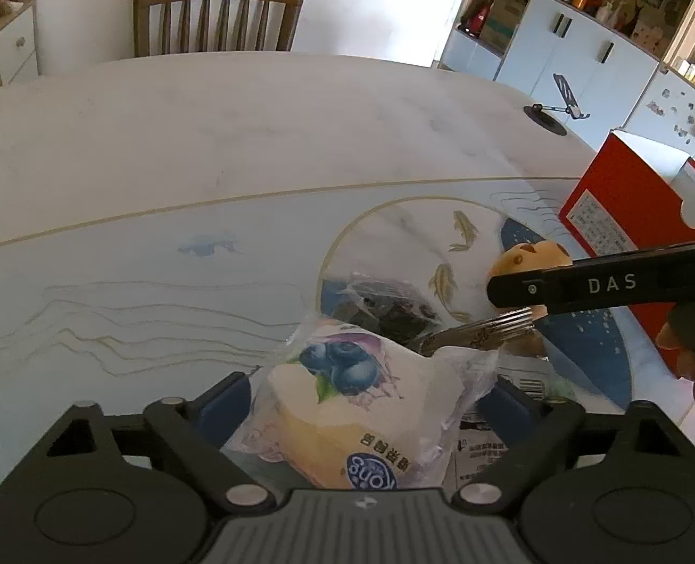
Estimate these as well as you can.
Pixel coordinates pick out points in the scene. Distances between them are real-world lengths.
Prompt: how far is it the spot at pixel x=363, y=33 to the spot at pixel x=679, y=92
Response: 160 cm.

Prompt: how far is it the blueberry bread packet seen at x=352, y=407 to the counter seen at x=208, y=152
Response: 26 cm.

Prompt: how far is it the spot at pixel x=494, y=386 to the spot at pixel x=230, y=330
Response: 14 cm.

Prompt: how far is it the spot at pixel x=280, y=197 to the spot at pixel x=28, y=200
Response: 20 cm.

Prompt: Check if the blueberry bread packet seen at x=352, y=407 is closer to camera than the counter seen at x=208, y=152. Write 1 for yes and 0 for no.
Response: 1

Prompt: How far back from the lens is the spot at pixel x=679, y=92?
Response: 128 cm.

